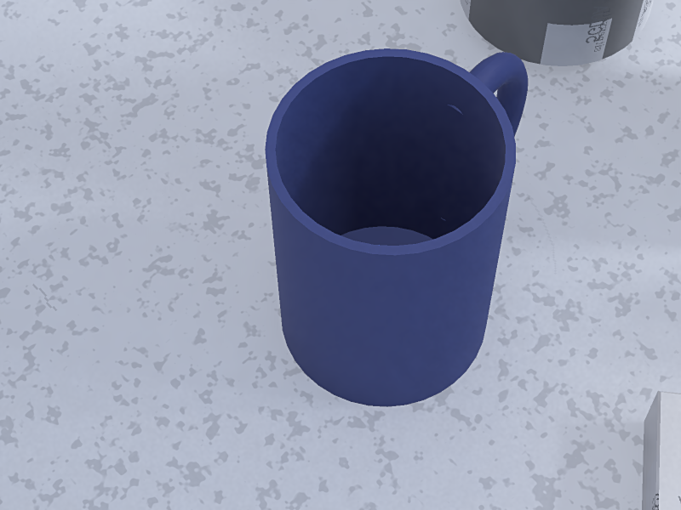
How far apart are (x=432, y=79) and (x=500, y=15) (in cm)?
11.2

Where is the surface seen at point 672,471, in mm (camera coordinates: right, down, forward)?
(102, 67, 424)

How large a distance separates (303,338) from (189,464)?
0.06m

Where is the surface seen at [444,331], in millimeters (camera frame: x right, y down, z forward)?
(32, 24, 426)

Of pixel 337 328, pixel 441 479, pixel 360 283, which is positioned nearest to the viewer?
pixel 360 283

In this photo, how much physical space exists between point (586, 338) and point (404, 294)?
0.10 m

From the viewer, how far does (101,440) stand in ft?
1.50

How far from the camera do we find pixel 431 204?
0.47 metres

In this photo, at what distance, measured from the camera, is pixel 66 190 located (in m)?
0.51

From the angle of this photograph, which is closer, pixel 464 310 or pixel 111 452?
pixel 464 310

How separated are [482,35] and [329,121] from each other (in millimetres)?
127

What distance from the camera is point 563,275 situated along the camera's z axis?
1.603 feet

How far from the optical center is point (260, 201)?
0.51m

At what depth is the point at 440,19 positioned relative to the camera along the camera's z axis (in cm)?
54.8

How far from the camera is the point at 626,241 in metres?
0.49

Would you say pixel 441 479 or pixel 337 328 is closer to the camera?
pixel 337 328

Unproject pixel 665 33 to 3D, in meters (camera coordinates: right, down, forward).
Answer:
(0.128, -0.087, 0.544)

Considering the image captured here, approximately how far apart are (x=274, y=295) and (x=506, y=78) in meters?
0.12

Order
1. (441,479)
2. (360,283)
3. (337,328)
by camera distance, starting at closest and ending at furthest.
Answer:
(360,283) → (337,328) → (441,479)

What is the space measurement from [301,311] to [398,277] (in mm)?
53

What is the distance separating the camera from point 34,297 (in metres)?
0.49

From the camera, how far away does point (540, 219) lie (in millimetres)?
500
